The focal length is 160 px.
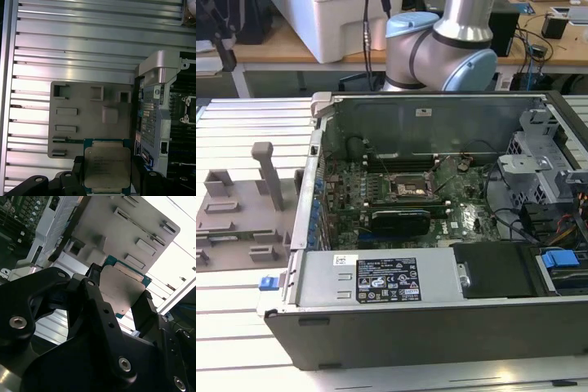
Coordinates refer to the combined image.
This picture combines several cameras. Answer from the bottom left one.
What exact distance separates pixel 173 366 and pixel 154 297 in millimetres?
431

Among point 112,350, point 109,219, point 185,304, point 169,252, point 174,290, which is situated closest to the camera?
point 112,350

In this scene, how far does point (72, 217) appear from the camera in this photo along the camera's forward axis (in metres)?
0.373

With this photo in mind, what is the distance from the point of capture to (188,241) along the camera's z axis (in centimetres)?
39.4

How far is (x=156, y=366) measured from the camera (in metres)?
0.079

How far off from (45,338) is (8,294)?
0.567 metres

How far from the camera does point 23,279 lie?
0.089 meters

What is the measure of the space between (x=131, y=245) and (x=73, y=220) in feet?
0.502

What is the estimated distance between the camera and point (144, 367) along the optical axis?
0.074 metres

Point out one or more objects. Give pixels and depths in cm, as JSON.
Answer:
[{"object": "grey fixture plate", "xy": [121, 224], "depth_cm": 38.1}, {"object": "cpu", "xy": [121, 288], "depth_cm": 14.6}]

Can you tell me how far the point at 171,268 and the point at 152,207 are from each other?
0.551ft

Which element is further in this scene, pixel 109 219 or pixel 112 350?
pixel 109 219

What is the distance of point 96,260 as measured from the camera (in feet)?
0.945

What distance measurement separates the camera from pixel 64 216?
0.959ft

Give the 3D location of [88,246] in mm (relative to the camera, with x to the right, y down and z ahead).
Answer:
(-23, -122, 414)

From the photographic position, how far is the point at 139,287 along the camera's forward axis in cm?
14.4

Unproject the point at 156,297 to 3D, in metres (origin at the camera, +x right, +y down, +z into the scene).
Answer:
(0.177, 0.012, 0.482)

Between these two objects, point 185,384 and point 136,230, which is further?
point 136,230
